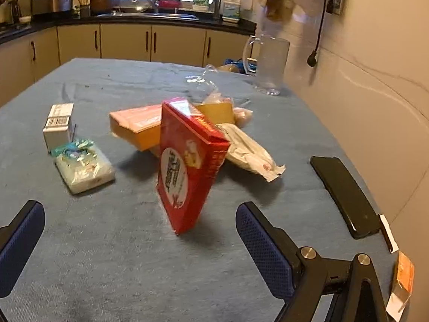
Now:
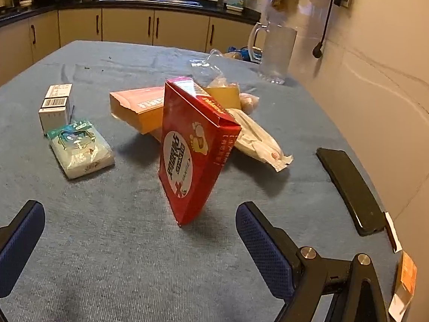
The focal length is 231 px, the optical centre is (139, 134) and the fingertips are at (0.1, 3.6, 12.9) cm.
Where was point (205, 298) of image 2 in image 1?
[202, 300]
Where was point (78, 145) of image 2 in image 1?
[80, 163]
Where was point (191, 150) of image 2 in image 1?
[185, 165]
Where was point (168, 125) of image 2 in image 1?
[165, 142]
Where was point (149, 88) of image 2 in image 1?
[146, 107]
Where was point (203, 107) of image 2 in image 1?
[195, 126]
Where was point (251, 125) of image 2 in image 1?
[244, 138]
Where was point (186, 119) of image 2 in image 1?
[181, 136]
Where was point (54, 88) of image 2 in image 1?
[56, 107]
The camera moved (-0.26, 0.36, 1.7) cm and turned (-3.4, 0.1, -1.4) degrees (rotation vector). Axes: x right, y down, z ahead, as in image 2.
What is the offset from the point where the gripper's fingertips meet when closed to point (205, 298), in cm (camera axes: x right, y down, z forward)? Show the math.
In image 1: (202, 300)
Lens distortion: too large to triangulate
Depth ≈ 13.4 cm
Right of the camera ≈ 4.9 cm
Down from the camera ≈ 12.0 cm
Offset = (right, down, depth) − fingertips = (4.9, 12.0, 13.4) − (0.1, 3.6, 12.9) = (4.8, 8.4, 0.5) cm
Between the fingers? no
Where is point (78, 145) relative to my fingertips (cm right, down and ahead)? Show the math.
In image 1: (80, 163)
Lens distortion: small
With the camera's turn undone = (80, 163) rotated by (3.4, -0.1, 1.4) degrees = (79, 148)
Parallax in y = 148 − 145 = 3 px, too small to triangulate
Depth ≈ 24.0 cm
Right of the camera ≈ -6.6 cm
Down from the camera ≈ 1.2 cm
Offset = (right, down, depth) − fingertips = (-6.6, 1.2, 24.0) − (0.1, 3.6, 12.9) = (-6.7, -2.4, 11.1) cm
Between the fingers? no
